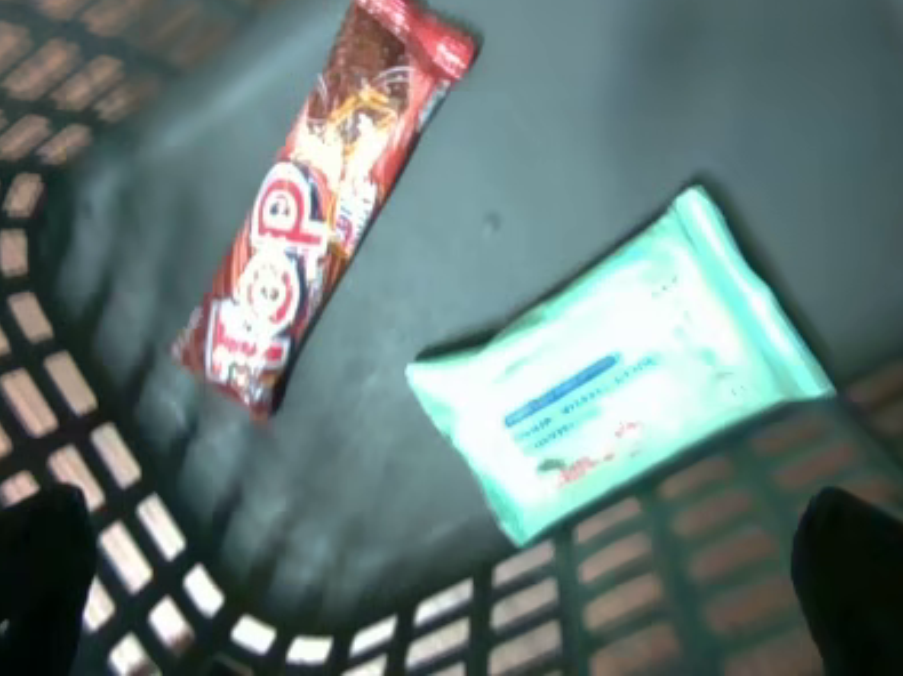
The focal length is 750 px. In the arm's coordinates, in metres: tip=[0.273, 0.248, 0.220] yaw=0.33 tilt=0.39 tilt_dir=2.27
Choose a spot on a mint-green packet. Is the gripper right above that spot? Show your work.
Mint-green packet: at (657, 355)
Where the gripper would land: (508, 305)
Error right in the image ≈ 0.055 m
Error up in the image ≈ -0.013 m
Image right, in the arm's axes = (cos(yaw), sin(yaw)) = (cos(0.33), sin(0.33)) = (0.946, 0.324)
Image up, in the arm's axes = (-sin(yaw), cos(yaw)) = (-0.324, 0.946)
Move = error right × image right + error up × image up = 0.055 × (0.946, 0.324) + (-0.013) × (-0.324, 0.946) = (0.056, 0.006) m
New position = tip + move = (0.273, 0.248) + (0.056, 0.006) = (0.329, 0.254) m
Length of the move = √(0.056² + 0.006²) = 0.056 m
Lined up (within 0.02 m)? 0.056 ≥ 0.02, so no
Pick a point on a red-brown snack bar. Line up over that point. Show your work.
Red-brown snack bar: at (398, 60)
Where the gripper would land: (508, 305)
Error right in the image ≈ -0.041 m
Error up in the image ≈ 0.091 m
Image right, in the arm's axes = (cos(yaw), sin(yaw)) = (cos(0.33), sin(0.33)) = (0.946, 0.324)
Image up, in the arm's axes = (-sin(yaw), cos(yaw)) = (-0.324, 0.946)
Move = error right × image right + error up × image up = -0.041 × (0.946, 0.324) + 0.091 × (-0.324, 0.946) = (-0.068, 0.073) m
New position = tip + move = (0.273, 0.248) + (-0.068, 0.073) = (0.205, 0.321) m
Length of the move = √((-0.068)² + 0.073²) = 0.100 m
Lined up already (within 0.02 m)? 0.100 ≥ 0.02, so no
